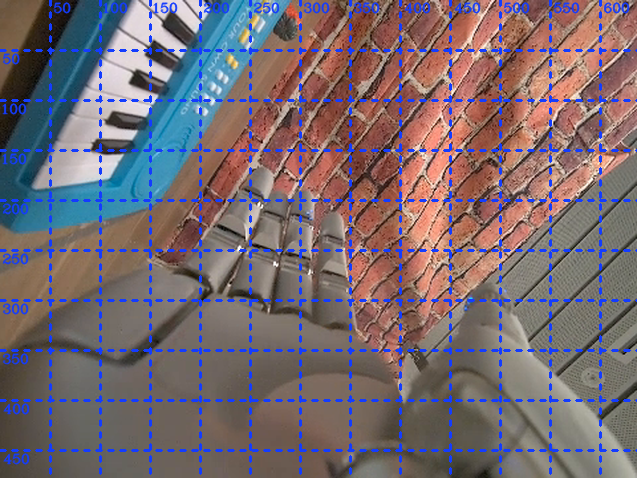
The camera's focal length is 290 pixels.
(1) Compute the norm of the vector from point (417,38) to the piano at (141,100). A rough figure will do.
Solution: Around 764 mm, point to point.
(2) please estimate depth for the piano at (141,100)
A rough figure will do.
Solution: Depth: 205 mm.
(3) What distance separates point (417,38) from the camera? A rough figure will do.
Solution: Roughly 756 mm.
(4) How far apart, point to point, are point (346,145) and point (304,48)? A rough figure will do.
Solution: My estimate is 255 mm.
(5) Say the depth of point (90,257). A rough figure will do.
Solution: Maybe 415 mm.
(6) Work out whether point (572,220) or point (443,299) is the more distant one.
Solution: point (572,220)
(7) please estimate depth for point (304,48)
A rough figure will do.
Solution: Roughly 794 mm from the viewpoint.
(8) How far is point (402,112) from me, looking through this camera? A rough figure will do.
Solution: Around 801 mm.
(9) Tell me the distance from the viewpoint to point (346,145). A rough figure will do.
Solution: Roughly 863 mm.
